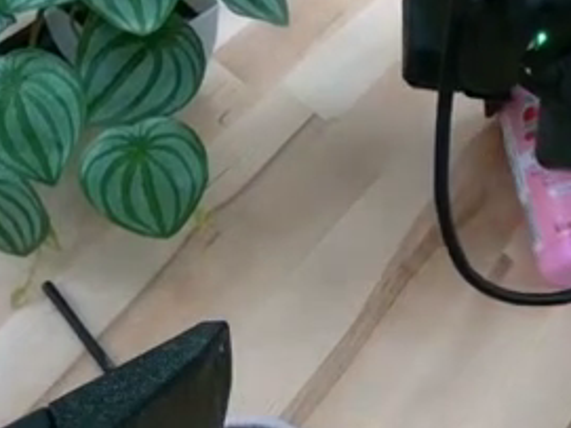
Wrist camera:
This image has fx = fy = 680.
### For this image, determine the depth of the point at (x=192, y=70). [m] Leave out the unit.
0.347

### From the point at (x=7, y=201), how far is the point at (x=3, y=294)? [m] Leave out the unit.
0.058

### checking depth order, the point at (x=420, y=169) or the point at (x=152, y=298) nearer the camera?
point at (x=152, y=298)

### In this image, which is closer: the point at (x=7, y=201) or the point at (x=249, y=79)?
point at (x=7, y=201)

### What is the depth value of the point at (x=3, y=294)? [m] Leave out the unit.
0.357

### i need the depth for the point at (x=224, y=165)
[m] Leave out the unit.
0.405

